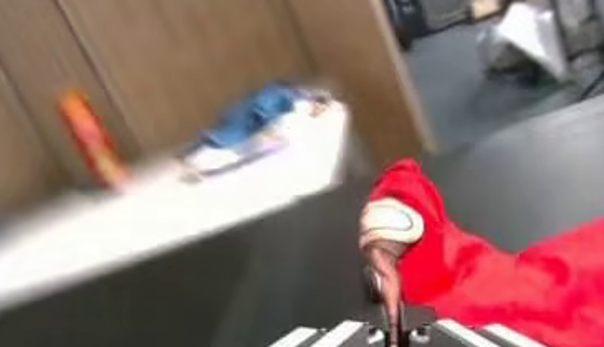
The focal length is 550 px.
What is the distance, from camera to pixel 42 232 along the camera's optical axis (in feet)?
3.62

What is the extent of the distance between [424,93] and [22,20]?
3063 mm

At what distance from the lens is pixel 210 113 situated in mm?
1464

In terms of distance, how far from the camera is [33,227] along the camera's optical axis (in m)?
1.18

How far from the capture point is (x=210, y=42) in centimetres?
141.0

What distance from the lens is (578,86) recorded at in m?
2.82

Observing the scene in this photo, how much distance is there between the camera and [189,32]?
4.591ft

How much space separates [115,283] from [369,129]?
69.7 centimetres

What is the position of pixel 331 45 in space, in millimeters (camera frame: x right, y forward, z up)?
(70, 1237, 289)

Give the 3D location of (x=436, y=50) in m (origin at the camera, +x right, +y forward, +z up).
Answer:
(1.302, 5.164, 1.191)

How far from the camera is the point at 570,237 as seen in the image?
31.9 cm

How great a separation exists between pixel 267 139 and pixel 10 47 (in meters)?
0.91

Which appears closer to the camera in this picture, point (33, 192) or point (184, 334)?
point (184, 334)

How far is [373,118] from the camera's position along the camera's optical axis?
1166mm

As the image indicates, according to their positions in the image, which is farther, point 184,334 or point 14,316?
point 14,316

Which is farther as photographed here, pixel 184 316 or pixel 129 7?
pixel 129 7

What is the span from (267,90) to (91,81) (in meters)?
0.59

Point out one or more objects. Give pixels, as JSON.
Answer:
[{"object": "small white tag", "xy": [391, 220]}]
